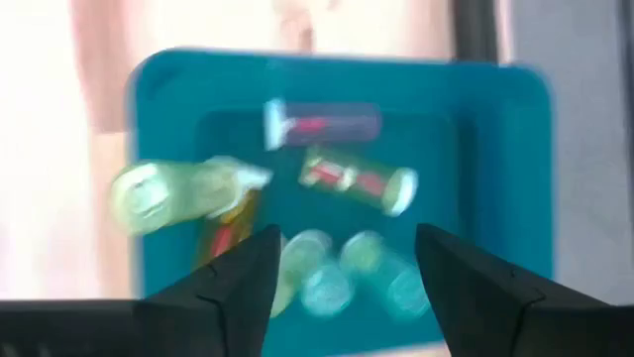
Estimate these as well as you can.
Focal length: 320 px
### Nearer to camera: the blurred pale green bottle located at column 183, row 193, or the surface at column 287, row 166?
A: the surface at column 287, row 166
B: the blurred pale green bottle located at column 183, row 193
B: the blurred pale green bottle located at column 183, row 193

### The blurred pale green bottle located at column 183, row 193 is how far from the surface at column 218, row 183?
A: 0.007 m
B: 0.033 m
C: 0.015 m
B: 0.033 m

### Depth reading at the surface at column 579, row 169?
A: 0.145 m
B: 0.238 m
B: 0.238 m

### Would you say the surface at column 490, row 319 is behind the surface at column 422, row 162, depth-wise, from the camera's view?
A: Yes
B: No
B: No

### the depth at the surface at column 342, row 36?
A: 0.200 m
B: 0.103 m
A: 0.200 m

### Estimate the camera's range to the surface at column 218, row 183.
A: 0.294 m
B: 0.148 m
B: 0.148 m

